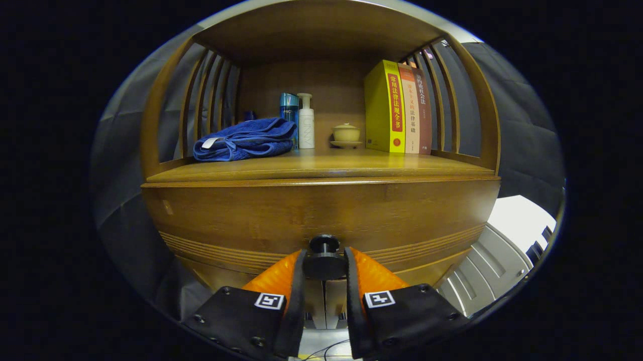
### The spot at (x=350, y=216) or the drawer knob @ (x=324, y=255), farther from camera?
the spot at (x=350, y=216)

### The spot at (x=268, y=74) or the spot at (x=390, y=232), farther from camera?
the spot at (x=268, y=74)

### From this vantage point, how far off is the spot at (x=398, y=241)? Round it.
16 cm

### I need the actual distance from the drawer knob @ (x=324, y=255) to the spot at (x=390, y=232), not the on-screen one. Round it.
8 cm

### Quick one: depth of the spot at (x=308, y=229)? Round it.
15 cm

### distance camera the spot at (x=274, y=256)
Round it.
16 cm

